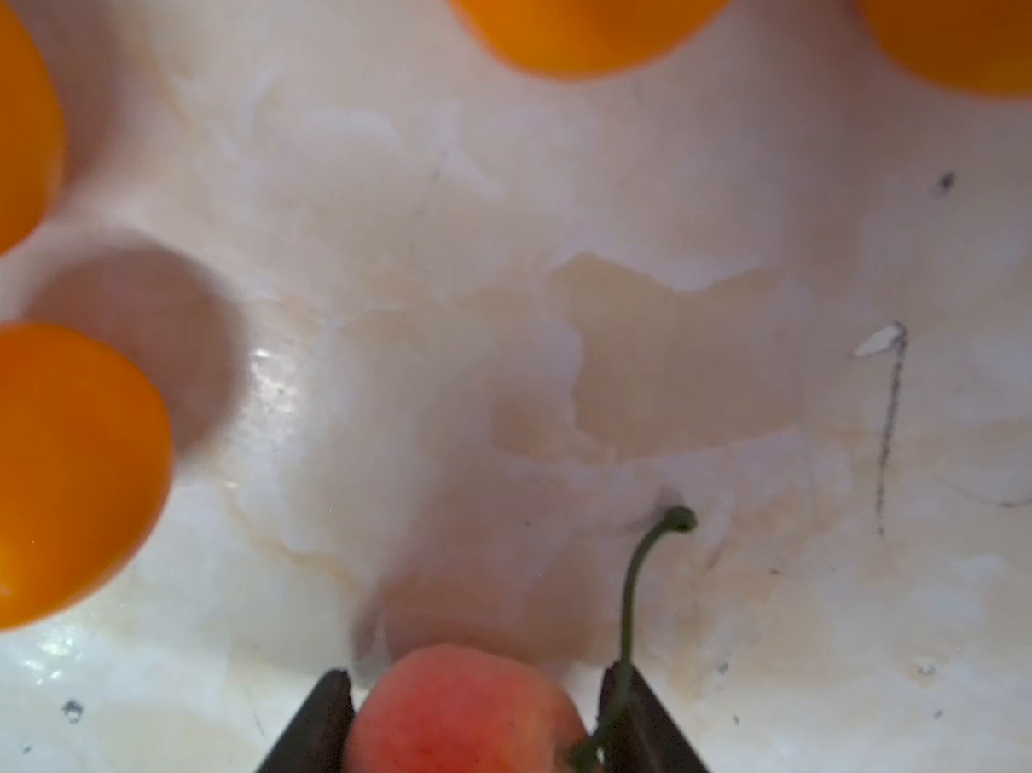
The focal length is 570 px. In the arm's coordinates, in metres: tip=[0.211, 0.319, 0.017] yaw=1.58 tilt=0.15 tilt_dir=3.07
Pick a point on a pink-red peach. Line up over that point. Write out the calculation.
Pink-red peach: pixel (471, 759)
Where the gripper would land: (471, 662)
Offset right in the image ≈ -0.001 m
Offset up in the image ≈ 0.011 m (as if seen from straight overhead; perspective puts the point's pixel below the landing spot)
Image right, in the arm's axes = (cos(yaw), sin(yaw)) = (cos(1.58), sin(1.58)) = (-0.009, 1.000)
Image up, in the arm's axes = (-sin(yaw), cos(yaw)) = (-1.000, -0.009)
Move = offset right × image right + offset up × image up = -0.001 × (-0.009, 1.000) + 0.011 × (-1.000, -0.009) = (-0.011, -0.001) m
Goal = tip + move = (0.211, 0.319) + (-0.011, -0.001) = (0.200, 0.318) m
Distance to move = √((-0.011)² + (-0.001)²) = 0.011 m
Already lined up (within 0.02 m)? 0.011 < 0.02, so yes
